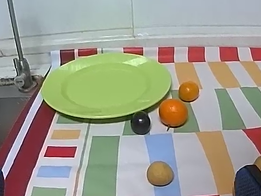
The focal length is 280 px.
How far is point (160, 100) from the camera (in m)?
0.44
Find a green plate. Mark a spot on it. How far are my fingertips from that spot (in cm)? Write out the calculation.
Where the fingertips would meet: pixel (119, 159), depth ≈ 13.1 cm
Green plate: pixel (77, 92), depth ≈ 46.6 cm
Forward = object depth - fingertip depth = 46.6 - 13.1 = 33.5 cm
Right of the fingertips ≈ -7.0 cm
Down from the fingertips ≈ -2.5 cm
Total distance = sqrt(forward^2 + right^2 + down^2) = sqrt(33.5^2 + (-7.0)^2 + (-2.5)^2) = 34.3 cm
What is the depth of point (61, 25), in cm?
57.3
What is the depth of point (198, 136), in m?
0.36
